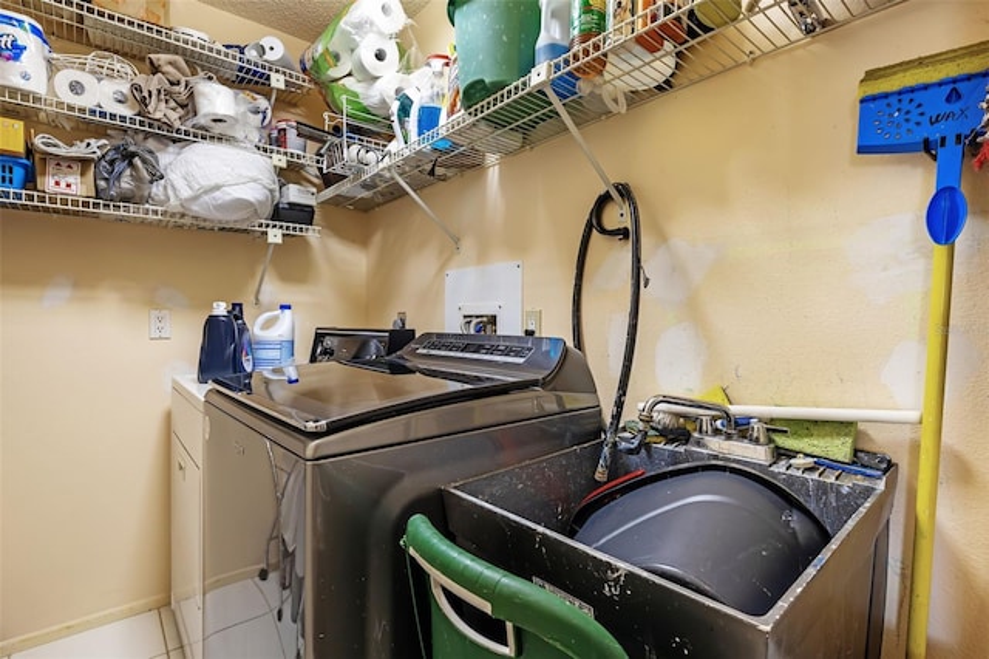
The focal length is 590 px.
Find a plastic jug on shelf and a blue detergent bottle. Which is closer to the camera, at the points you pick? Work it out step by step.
Plastic jug on shelf: at (431, 102), depth: about 160.5 cm
Blue detergent bottle: at (217, 344), depth: about 186.4 cm
Comparison: 160.5 < 186.4
Answer: plastic jug on shelf
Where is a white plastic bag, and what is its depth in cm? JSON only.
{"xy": [221, 183], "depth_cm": 175.7}
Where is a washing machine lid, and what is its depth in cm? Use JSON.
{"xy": [401, 381], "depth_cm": 124.0}
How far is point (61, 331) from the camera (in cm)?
189.4
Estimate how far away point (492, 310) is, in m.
1.777
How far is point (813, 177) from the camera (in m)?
1.109
